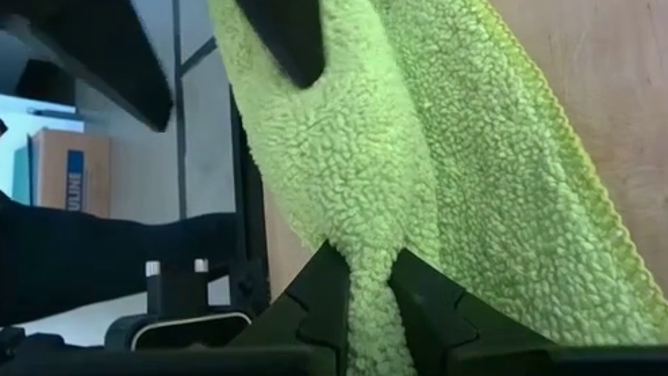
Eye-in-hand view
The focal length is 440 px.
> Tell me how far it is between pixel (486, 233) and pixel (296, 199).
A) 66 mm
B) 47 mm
B
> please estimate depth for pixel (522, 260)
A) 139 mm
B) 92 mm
B
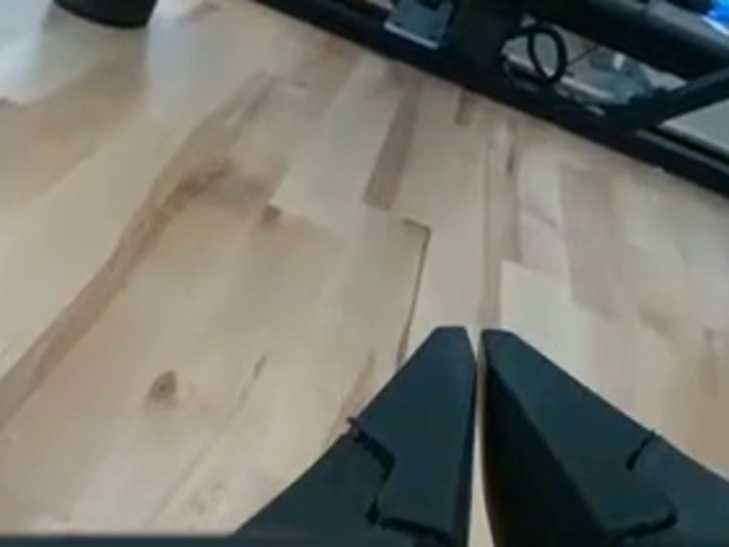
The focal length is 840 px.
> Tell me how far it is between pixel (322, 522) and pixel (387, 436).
16 mm
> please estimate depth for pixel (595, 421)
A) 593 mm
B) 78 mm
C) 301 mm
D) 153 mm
B
